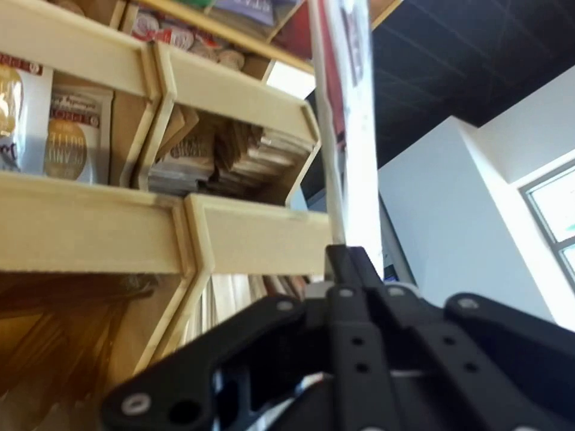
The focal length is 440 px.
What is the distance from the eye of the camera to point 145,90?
0.992ft

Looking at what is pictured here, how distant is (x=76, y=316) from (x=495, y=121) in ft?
8.64

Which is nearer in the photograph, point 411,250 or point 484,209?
point 484,209

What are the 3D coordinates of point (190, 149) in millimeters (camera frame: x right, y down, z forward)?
(-87, -59, 393)

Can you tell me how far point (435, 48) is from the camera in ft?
6.30

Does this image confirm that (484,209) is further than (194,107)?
Yes

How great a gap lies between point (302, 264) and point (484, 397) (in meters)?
0.24

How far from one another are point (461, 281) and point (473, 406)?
2.38 m

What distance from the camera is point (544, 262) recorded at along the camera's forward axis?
7.332ft

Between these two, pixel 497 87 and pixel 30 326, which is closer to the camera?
pixel 30 326

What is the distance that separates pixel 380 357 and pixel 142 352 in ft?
0.73

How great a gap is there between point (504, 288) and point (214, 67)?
2.13 meters

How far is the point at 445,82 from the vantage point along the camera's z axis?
2180 millimetres

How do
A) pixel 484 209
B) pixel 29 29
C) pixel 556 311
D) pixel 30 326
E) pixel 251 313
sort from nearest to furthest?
pixel 251 313 → pixel 29 29 → pixel 30 326 → pixel 556 311 → pixel 484 209

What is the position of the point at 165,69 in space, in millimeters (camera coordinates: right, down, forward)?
(-87, -104, 310)

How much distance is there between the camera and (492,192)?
2.26 meters

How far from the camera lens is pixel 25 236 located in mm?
205

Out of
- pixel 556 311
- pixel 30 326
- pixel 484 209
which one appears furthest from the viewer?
pixel 484 209

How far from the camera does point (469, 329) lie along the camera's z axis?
0.379 ft

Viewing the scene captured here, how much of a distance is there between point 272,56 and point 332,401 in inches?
15.36

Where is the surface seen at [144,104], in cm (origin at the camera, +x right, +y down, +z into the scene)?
(-10.1, -7.8, 30.6)

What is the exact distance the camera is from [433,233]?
2.45 meters

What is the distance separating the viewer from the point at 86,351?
0.29 m
